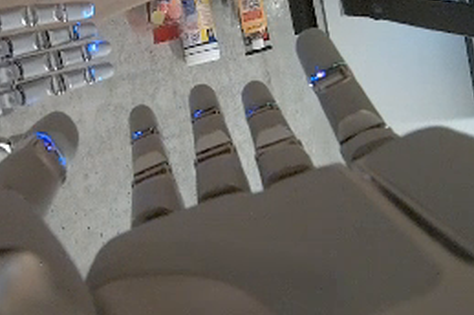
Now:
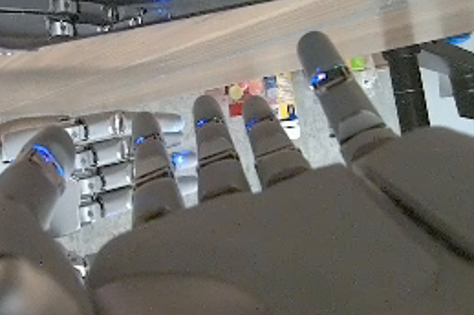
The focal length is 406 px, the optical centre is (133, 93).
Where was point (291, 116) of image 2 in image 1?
[210, 39]
